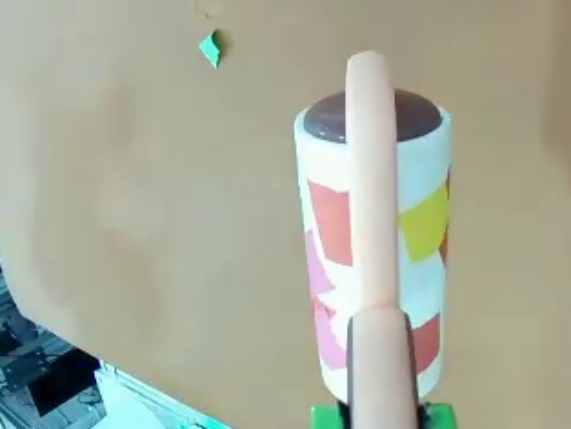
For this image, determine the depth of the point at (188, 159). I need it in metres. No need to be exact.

0.51 metres

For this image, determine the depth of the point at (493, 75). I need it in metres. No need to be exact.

0.31 metres

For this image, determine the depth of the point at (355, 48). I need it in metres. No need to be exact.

0.37 metres

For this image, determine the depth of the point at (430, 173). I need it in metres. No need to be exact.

0.18 metres

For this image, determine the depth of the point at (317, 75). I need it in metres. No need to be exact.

0.40 metres

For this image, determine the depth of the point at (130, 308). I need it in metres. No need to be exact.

0.66 metres

